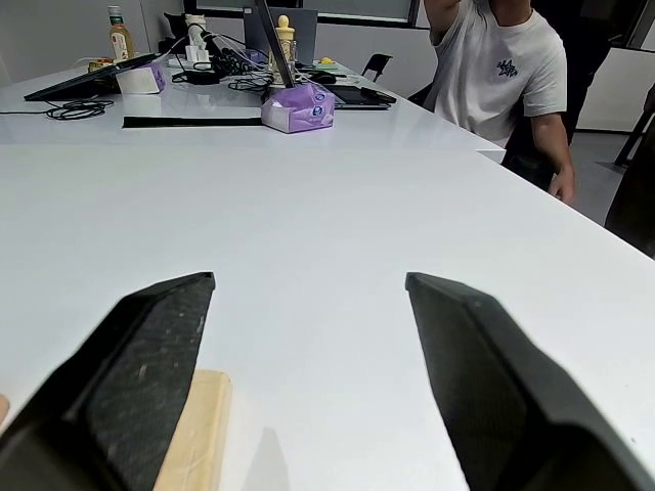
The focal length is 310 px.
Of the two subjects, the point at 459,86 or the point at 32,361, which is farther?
the point at 459,86

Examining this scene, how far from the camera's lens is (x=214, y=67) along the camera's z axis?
959 mm

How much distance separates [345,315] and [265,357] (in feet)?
0.208

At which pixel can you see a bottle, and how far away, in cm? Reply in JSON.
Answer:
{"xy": [119, 34], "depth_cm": 92.1}

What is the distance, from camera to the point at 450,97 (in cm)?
95.2

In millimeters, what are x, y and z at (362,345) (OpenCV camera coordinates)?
(26, 53, 200)

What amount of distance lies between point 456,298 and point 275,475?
0.400 ft

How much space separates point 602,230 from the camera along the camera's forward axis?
1.133 feet

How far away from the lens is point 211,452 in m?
0.132

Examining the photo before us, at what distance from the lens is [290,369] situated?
7.14 inches

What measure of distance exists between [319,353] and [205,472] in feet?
0.281

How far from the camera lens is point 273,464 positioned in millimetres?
142

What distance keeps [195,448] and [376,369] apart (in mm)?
103

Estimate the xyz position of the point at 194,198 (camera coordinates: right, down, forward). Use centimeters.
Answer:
(-14.0, -7.0, 34.1)

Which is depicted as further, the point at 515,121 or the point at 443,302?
the point at 515,121

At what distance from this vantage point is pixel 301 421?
0.159m

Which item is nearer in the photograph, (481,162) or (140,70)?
(481,162)

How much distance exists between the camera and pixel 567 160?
0.881 metres
